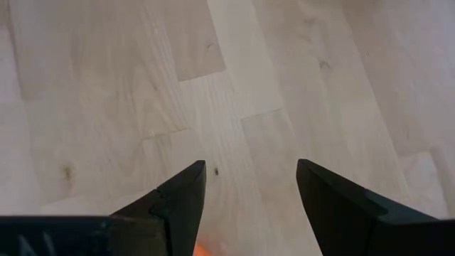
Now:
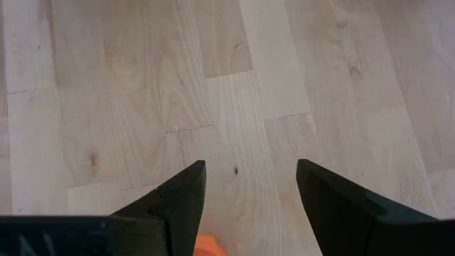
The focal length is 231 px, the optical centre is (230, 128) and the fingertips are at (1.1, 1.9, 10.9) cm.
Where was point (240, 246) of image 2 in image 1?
[224, 246]
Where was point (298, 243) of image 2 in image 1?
[282, 240]
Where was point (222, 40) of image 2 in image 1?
[193, 42]
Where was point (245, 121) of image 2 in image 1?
[222, 122]
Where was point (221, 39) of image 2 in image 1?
[192, 41]
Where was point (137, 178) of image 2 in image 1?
[115, 188]
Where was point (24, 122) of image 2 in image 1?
out of view
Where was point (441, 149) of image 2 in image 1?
[409, 135]
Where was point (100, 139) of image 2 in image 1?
[74, 151]
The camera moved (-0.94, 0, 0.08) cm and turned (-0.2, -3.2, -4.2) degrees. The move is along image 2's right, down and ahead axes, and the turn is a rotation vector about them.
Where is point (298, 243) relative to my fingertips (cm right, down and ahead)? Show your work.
In image 1: (282, 240)
Lens distortion: small
With the camera's turn undone = (282, 240) rotated by (0.2, 3.2, 4.2) degrees = (287, 245)
Parallax in x = 287 - 298 = -11 px
Pixels from centre = 287 - 230 = 57 px
Depth = (focal length * move right - pixels from centre * move ahead) / parallax = (231 * (-0.94) - 57 * 0.08) / (-11) = (-217.14 - 4.56) / (-11) = -221.7 / (-11) = 20.2 cm
Right of the camera = (x - centre x) * depth / focal length = (298 - 230) * 20.2 / 231 = 5.9 cm
Down from the camera = (y - centre y) * depth / focal length = (243 - 128) * 20.2 / 231 = 10.1 cm
From the fingertips = (right, down, depth) - fingertips = (5.9, 10.1, 20.2) - (1.1, 1.9, 10.9) = (4.8, 8.2, 9.3) cm
Between the fingers? no
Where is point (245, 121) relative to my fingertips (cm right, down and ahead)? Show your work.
In image 1: (222, 122)
Lens distortion: small
With the camera's turn undone = (222, 122) rotated by (0.2, 3.2, 4.2) degrees = (235, 121)
Parallax in x = 235 - 245 = -10 px
Pixels from centre = 235 - 230 = 5 px
Depth = (focal length * move right - pixels from centre * move ahead) / parallax = (231 * (-0.94) - 5 * 0.08) / (-10) = (-217.14 - 0.4) / (-10) = -217.54 / (-10) = 21.8 cm
Right of the camera = (x - centre x) * depth / focal length = (245 - 230) * 21.8 / 231 = 1.4 cm
Down from the camera = (y - centre y) * depth / focal length = (121 - 128) * 21.8 / 231 = -0.7 cm
From the fingertips = (right, down, depth) - fingertips = (1.4, -0.7, 21.8) - (1.1, 1.9, 10.9) = (0.3, -2.6, 10.9) cm
Between the fingers? no
